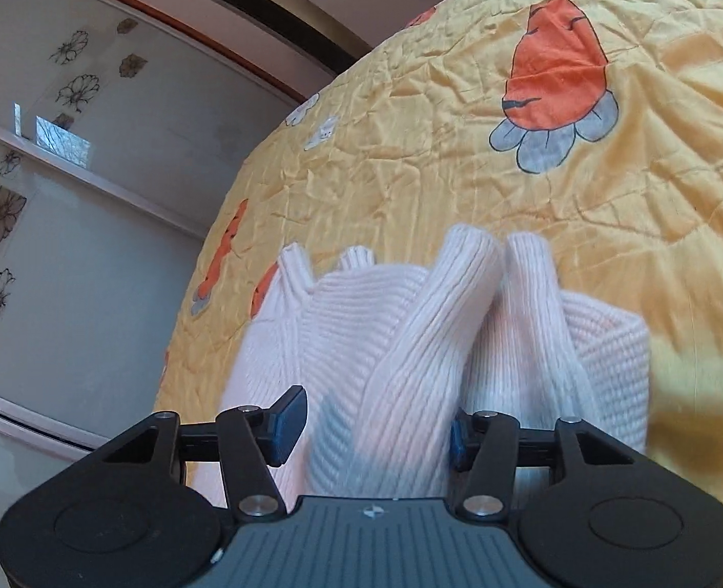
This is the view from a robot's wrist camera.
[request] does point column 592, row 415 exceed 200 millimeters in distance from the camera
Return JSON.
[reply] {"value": false}
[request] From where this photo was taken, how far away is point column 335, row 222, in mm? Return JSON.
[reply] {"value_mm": 361}
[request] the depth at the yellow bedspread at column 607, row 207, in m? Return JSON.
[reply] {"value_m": 0.152}
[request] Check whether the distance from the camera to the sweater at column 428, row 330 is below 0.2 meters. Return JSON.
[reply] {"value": true}
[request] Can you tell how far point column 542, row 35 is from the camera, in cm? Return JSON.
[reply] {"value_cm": 23.0}
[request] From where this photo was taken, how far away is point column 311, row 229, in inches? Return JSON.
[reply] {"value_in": 15.4}
